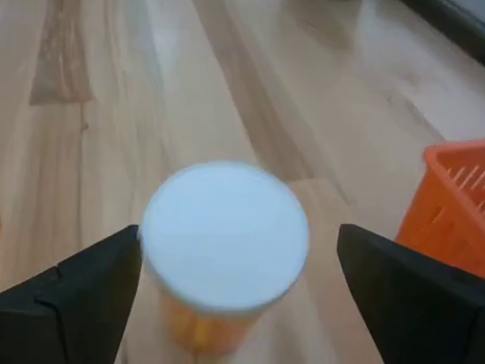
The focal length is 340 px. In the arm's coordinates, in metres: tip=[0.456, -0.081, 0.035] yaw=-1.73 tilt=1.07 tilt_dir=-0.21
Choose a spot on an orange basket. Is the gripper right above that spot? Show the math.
Orange basket: pixel (483, 172)
Spot straight below the gripper: (242, 237)
Offset right in the image ≈ 0.105 m
Offset up in the image ≈ 0.037 m
Image right, in the arm's axes = (cos(yaw), sin(yaw)) = (cos(-1.73), sin(-1.73)) = (-0.159, -0.987)
Image up, in the arm's axes = (-sin(yaw), cos(yaw)) = (0.987, -0.159)
Move = offset right × image right + offset up × image up = 0.105 × (-0.159, -0.987) + 0.037 × (0.987, -0.159) = (0.020, -0.110) m
Goal = tip + move = (0.456, -0.081) + (0.020, -0.110) = (0.476, -0.191) m
Length of the move = √(0.020² + (-0.110)²) = 0.112 m
Lined up (within 0.02 m)? 0.112 ≥ 0.02, so no
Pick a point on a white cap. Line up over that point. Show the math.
White cap: pixel (223, 229)
Spot straight below the gripper: (242, 237)
Offset right in the image ≈ -0.009 m
Offset up in the image ≈ -0.009 m (measured in the arm's xy plane; from this camera angle, the point appears above the landing spot)
Image right, in the arm's axes = (cos(yaw), sin(yaw)) = (cos(-1.73), sin(-1.73)) = (-0.159, -0.987)
Image up, in the arm's axes = (-sin(yaw), cos(yaw)) = (0.987, -0.159)
Move = offset right × image right + offset up × image up = -0.009 × (-0.159, -0.987) + (-0.009) × (0.987, -0.159) = (-0.007, 0.010) m
Goal = tip + move = (0.456, -0.081) + (-0.007, 0.010) = (0.449, -0.071) m
Length of the move = √((-0.007)² + 0.010²) = 0.012 m
Lined up before the move (within 0.02 m)? 0.012 < 0.02, so yes
